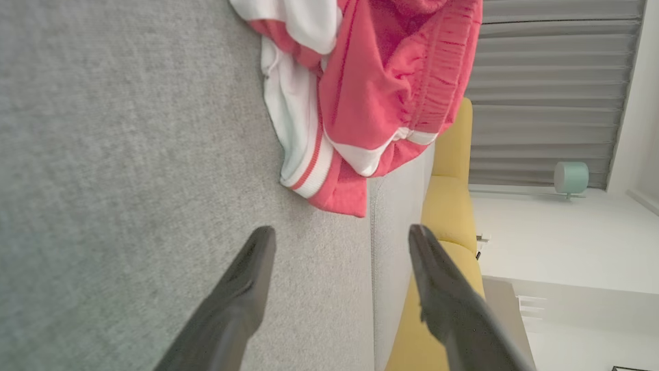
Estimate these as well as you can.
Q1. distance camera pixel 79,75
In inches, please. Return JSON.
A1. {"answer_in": 3.5}

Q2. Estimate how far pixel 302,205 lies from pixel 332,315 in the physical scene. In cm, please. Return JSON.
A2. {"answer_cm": 11.6}

